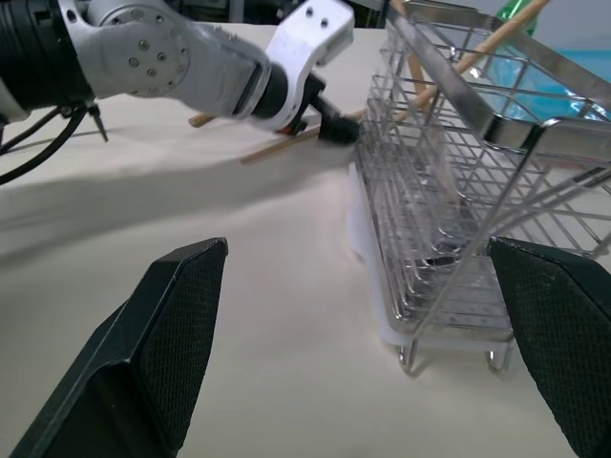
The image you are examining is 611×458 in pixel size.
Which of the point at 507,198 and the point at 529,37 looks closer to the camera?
the point at 507,198

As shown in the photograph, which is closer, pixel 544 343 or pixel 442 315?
pixel 544 343

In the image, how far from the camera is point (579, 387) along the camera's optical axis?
0.07 m

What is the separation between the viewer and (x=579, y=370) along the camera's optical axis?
0.221 ft

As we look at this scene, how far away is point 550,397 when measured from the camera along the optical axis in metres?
0.07

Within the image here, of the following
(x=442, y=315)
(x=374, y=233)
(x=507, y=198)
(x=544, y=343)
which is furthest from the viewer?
(x=374, y=233)

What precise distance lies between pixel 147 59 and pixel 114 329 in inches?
8.31

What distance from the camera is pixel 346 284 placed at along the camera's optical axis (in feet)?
0.82

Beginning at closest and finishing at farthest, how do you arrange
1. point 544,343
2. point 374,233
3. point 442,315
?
point 544,343 < point 442,315 < point 374,233

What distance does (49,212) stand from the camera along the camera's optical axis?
263 millimetres

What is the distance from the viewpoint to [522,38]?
22.8 centimetres

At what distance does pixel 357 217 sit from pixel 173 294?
0.817 ft

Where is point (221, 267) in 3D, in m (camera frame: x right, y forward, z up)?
(-0.020, 0.098, -0.010)

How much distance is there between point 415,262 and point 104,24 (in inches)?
8.51

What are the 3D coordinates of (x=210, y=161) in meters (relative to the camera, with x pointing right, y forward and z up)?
(-0.082, 0.342, 0.061)

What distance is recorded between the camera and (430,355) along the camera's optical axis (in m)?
0.22

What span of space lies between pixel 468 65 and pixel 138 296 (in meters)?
0.26

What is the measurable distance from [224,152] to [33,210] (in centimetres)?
16.2

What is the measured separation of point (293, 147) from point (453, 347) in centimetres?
24.5

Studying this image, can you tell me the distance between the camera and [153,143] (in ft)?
1.16

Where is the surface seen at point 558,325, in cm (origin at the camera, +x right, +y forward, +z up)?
(5.0, 7.3, -1.9)

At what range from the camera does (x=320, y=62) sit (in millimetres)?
334

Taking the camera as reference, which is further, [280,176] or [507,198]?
[280,176]
